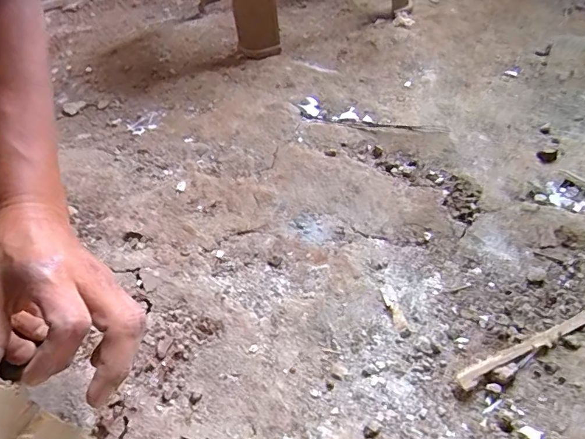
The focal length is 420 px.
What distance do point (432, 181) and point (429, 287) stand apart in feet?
0.496

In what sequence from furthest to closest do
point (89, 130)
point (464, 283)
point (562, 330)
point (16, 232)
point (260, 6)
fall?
point (260, 6)
point (89, 130)
point (464, 283)
point (562, 330)
point (16, 232)

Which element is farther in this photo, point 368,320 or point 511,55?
point 511,55

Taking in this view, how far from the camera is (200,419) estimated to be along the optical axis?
1.127 feet

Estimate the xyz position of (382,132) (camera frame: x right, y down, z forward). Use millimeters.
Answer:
(126, -122, 593)

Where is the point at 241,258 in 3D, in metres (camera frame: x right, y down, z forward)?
(-0.055, 0.043, 0.461)

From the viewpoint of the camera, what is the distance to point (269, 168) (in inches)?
21.98

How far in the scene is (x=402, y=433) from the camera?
1.086 ft

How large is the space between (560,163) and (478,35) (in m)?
0.417

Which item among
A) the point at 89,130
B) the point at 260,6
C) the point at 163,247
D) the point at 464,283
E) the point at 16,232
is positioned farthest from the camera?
the point at 260,6

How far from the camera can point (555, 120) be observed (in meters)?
0.599

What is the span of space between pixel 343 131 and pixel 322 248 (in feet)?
0.692

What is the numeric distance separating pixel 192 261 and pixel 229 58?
487 mm

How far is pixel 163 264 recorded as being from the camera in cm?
45.7

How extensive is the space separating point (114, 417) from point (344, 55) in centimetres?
67.1

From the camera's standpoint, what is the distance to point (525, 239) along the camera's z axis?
445 mm

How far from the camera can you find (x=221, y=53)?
82.1cm

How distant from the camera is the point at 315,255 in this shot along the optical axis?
1.496 ft

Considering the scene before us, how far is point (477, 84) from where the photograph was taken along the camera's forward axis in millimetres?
689

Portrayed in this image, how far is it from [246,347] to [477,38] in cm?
73.7

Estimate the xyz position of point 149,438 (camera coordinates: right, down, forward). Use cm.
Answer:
(-11.3, 17.3, 33.6)

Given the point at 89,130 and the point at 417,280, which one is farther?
the point at 89,130

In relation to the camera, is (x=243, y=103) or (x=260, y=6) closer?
(x=243, y=103)
